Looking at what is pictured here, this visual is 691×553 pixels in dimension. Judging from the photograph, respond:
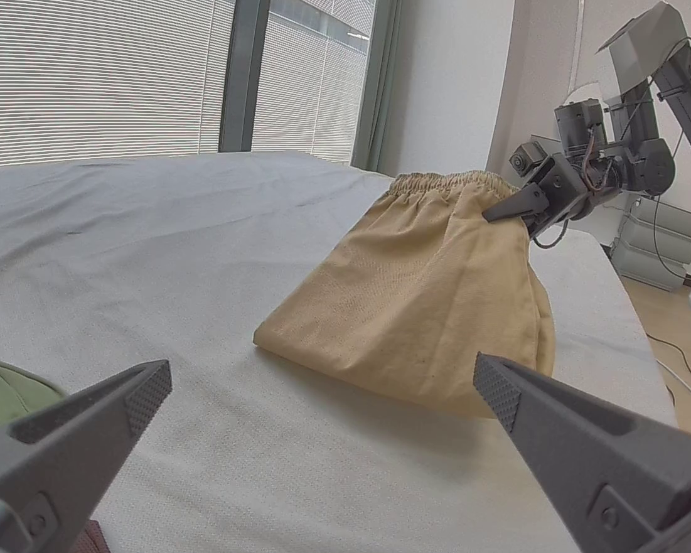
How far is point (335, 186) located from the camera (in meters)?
1.014

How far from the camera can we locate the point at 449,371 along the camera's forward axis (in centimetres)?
23.5

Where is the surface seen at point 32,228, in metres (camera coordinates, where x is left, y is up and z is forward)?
(0.495, 0.048, 0.379)

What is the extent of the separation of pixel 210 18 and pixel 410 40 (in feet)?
4.418

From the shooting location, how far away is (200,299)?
14.50 inches

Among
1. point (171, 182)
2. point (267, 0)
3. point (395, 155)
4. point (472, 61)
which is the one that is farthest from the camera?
point (395, 155)

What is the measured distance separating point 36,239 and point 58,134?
0.772 m

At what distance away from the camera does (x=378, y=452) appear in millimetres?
254

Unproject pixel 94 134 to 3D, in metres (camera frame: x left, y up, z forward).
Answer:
(0.905, 0.471, 0.884)

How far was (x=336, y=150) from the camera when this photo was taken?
1.989 metres

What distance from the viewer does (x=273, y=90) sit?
1.411 metres

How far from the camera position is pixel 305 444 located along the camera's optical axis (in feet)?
0.813

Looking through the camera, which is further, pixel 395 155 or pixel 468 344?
pixel 395 155

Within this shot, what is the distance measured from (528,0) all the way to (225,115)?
2.339m

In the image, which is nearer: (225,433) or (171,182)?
(225,433)

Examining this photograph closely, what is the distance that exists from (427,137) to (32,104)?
6.838 feet

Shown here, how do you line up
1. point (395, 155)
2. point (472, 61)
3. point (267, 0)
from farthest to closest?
point (395, 155), point (472, 61), point (267, 0)

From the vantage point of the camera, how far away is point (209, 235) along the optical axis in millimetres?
523

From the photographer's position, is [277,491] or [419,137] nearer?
[277,491]

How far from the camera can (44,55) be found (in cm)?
60.6

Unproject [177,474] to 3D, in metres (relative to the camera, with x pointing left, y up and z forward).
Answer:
(0.111, -0.143, 0.198)

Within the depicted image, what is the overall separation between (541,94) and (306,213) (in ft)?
8.105

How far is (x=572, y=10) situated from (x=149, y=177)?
308.2 centimetres
